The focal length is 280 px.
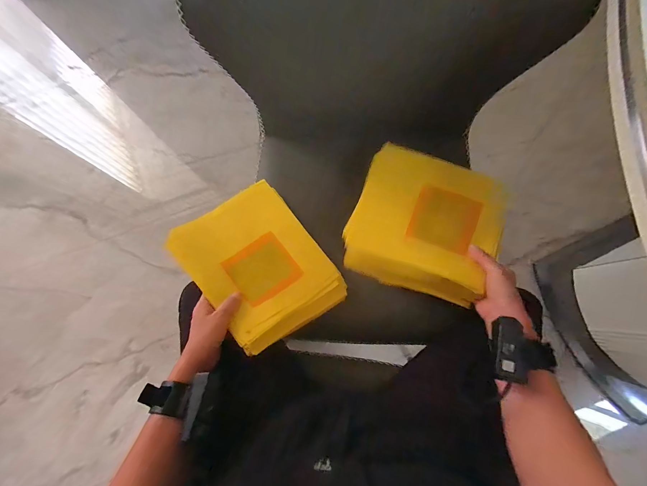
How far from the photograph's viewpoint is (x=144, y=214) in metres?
1.058

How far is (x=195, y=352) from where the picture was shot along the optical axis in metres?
0.378

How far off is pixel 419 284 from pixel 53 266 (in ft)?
4.247

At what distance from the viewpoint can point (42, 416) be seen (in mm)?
907

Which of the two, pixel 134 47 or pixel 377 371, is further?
pixel 134 47

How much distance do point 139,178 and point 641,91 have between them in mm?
1256

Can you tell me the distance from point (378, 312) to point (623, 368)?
2.985 ft

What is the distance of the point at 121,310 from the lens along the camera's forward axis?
3.182 ft

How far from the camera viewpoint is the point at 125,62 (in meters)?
1.258

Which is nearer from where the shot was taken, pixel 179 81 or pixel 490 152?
pixel 490 152

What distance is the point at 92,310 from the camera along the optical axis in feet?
3.082

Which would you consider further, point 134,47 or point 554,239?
point 134,47

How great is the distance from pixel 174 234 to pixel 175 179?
75.0cm

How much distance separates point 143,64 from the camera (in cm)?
122.1

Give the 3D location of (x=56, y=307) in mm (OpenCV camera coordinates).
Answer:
(-912, 221, 966)

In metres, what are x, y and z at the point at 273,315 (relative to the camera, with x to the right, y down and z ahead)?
(-0.079, 0.113, 0.442)

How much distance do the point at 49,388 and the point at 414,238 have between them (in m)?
1.228

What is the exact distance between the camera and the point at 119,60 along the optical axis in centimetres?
126.7

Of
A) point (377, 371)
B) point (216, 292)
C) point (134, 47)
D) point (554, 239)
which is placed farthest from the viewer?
point (134, 47)

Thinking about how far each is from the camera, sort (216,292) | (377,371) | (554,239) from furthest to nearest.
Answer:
1. (554,239)
2. (377,371)
3. (216,292)

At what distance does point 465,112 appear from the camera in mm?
538

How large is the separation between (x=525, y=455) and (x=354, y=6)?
63.4cm

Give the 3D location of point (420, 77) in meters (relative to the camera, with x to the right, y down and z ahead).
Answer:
(0.181, -0.308, 0.526)
